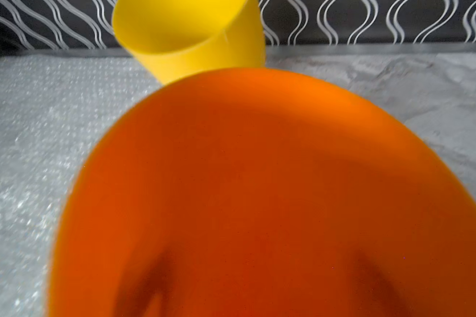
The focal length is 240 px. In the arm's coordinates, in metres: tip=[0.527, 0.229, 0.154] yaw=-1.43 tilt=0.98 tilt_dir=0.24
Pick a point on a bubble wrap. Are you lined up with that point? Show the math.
Bubble wrap: pixel (10, 146)
Going straight down, the gripper lands at: (295, 275)
Gap right in the image ~ -0.372 m
Gap up in the image ~ 0.138 m
Image right, in the arm's axes = (cos(yaw), sin(yaw)) = (cos(-1.43), sin(-1.43)) = (0.140, -0.990)
Image up, in the arm's axes = (-sin(yaw), cos(yaw)) = (0.990, 0.140)
Move = gap right * image right + gap up * image up = -0.372 * (0.140, -0.990) + 0.138 * (0.990, 0.140) = (0.085, 0.388) m
Target = tip + move = (0.527, 0.229) + (0.085, 0.388) = (0.612, 0.617) m
Length of the move = sqrt(0.085**2 + 0.388**2) = 0.397 m
Lined up (within 0.02 m)? 0.397 >= 0.02, so no
